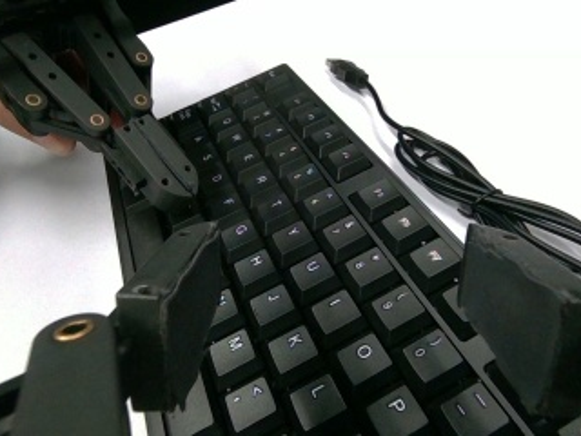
- Say whether the spot at (x=344, y=162) is located less than 0.1 m from the camera that shot this. Return a boolean.
- False
- Say whether the spot at (x=273, y=160) is located less than 0.26 m from the camera that shot this. Return a boolean.
- True
- Say whether the spot at (x=496, y=33) is located less than 0.2 m from the camera that shot this. Return a boolean.
- False
- Say whether the spot at (x=242, y=55) is located less than 0.1 m from the camera that shot this. Return a boolean.
- False
- Say whether the spot at (x=320, y=320) is located less than 0.06 m from the camera that shot this. Return a boolean.
- False
- Say whether the spot at (x=362, y=95) is located less than 0.1 m from the camera that shot this. Return a boolean.
- False
